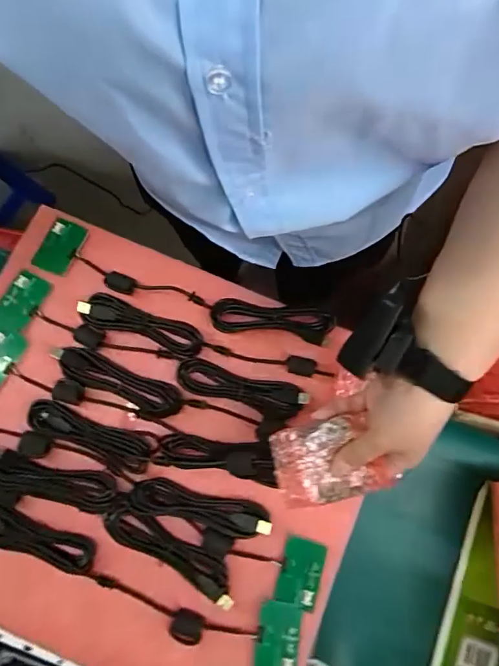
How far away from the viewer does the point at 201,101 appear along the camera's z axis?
19.8 centimetres

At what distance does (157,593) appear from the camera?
0.465 m

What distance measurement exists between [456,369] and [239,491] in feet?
0.950

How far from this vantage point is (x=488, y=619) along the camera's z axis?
1.614ft

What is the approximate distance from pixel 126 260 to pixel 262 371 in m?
0.223

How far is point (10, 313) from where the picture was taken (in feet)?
1.713

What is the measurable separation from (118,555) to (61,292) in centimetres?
30.4

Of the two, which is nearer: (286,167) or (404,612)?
(286,167)

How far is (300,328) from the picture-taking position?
1.763 ft

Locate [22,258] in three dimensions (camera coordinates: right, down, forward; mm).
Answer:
(-276, -90, 539)

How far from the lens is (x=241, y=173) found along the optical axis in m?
0.262

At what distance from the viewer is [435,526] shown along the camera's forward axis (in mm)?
530

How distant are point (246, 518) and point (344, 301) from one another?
0.378 metres

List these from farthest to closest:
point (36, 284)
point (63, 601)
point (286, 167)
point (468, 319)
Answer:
point (36, 284)
point (63, 601)
point (468, 319)
point (286, 167)

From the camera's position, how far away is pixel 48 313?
0.524m

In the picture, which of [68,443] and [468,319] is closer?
[468,319]

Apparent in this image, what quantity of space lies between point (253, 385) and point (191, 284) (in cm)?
16.2

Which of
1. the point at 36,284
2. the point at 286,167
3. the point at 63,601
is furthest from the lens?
the point at 36,284

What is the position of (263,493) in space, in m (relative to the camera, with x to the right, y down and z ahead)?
(0.016, 0.182, 0.503)

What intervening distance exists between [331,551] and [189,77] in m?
0.468

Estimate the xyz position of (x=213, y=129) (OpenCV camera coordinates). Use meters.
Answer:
(-0.017, -0.099, 0.216)

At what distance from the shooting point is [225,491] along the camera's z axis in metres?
0.501
